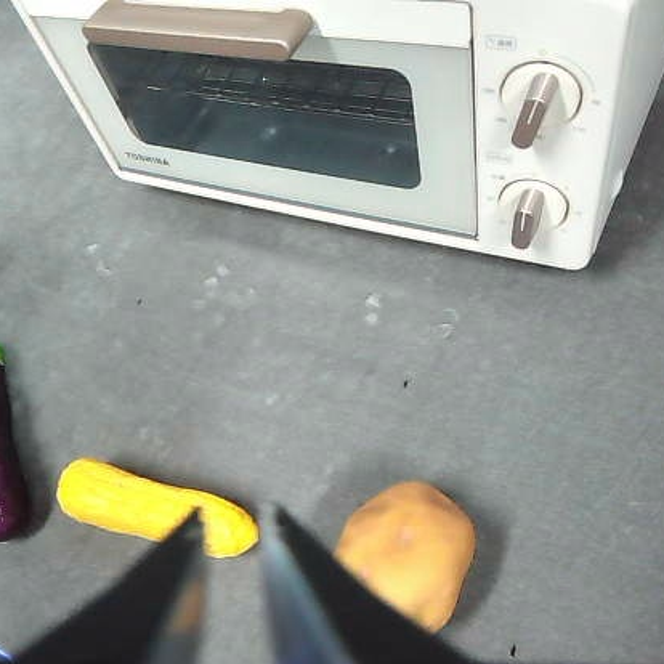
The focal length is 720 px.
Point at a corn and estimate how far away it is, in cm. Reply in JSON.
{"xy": [137, 502], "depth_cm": 43.1}
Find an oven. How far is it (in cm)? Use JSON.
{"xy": [385, 113], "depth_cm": 40.2}
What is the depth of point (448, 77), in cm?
35.7
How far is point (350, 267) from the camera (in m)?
0.52
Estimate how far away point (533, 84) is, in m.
0.33
